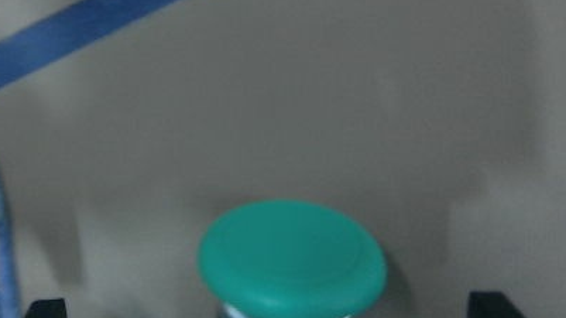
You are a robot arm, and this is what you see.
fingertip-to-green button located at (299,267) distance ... 0.031 m
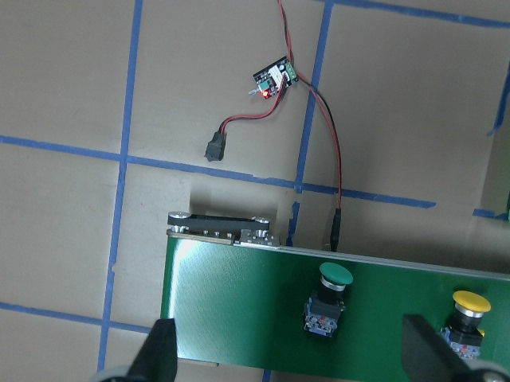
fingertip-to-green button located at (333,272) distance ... 0.265 m
